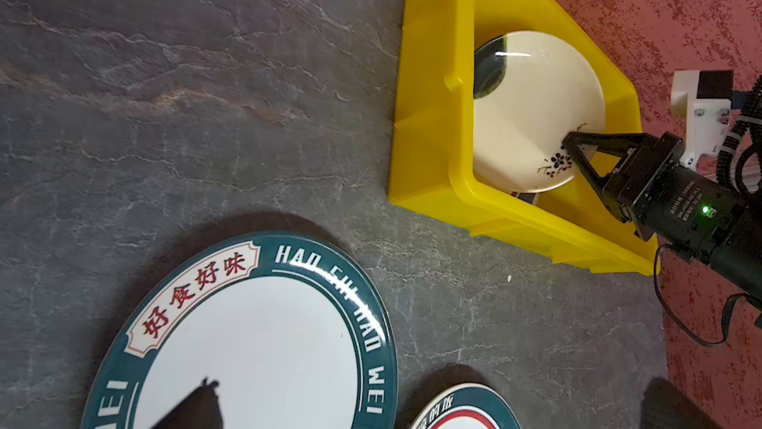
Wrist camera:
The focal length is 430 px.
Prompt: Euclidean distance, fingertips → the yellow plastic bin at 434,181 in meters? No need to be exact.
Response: 0.22

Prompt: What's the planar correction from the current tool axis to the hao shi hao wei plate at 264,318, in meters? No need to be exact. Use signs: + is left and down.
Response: [0.10, 0.11]

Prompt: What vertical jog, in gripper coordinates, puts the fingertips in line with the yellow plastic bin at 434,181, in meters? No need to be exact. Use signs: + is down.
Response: 0.07

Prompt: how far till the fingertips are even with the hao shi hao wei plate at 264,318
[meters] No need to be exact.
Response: 0.13

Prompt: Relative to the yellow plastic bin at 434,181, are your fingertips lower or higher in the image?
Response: lower

